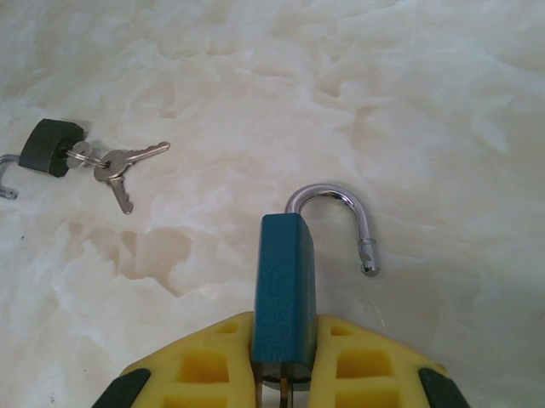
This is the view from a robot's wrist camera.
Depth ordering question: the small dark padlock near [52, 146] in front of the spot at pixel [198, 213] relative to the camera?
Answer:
no
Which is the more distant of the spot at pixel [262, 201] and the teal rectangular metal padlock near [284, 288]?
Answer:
the spot at pixel [262, 201]
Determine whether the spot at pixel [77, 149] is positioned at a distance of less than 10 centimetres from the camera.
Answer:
no
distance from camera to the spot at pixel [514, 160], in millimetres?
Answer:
116 millimetres
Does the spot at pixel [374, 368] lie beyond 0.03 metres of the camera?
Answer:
yes
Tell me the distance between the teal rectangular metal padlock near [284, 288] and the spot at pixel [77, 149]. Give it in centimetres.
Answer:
16.5 centimetres
